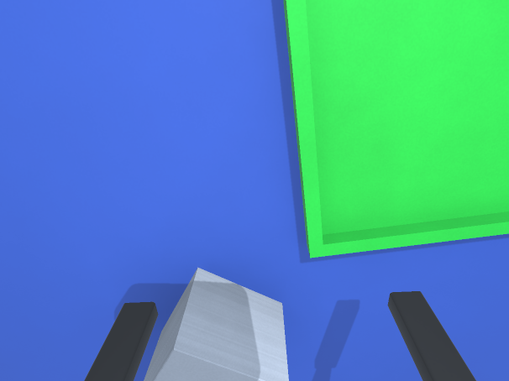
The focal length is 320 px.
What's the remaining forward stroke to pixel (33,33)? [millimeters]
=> 39 millimeters.
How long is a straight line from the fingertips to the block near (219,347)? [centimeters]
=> 2.6 centimeters.
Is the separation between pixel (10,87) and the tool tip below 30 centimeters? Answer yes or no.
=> Yes.
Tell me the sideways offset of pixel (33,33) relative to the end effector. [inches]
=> 3.1 inches to the left.
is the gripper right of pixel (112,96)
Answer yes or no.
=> Yes.
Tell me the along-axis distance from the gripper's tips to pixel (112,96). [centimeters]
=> 3.8 centimeters.
